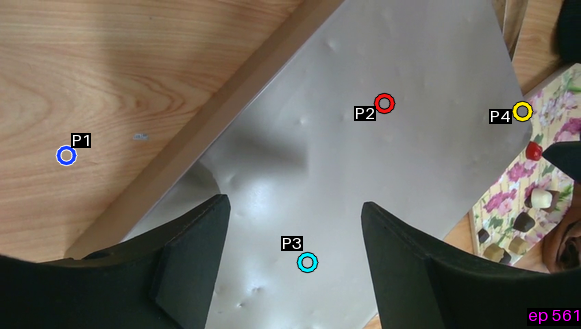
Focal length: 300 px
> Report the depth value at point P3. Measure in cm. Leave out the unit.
19.6
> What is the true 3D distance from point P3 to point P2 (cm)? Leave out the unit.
11.3
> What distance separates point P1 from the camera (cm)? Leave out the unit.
17.6
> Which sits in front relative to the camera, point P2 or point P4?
point P2
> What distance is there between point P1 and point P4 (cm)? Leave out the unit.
32.8
